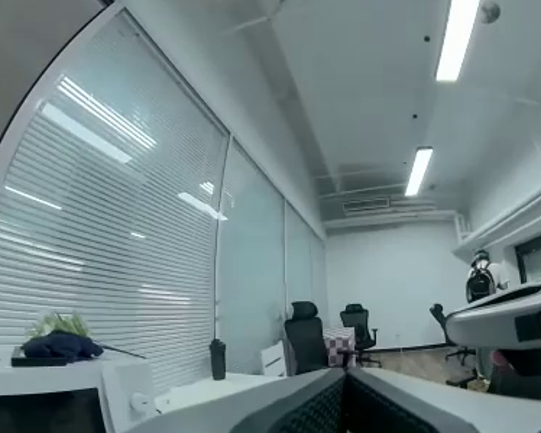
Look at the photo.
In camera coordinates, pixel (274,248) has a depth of 2.0 m.
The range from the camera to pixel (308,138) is 2.8 m.
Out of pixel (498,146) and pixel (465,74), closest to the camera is pixel (465,74).
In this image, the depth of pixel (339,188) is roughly 3.6 m.
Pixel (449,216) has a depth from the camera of 3.1 m.
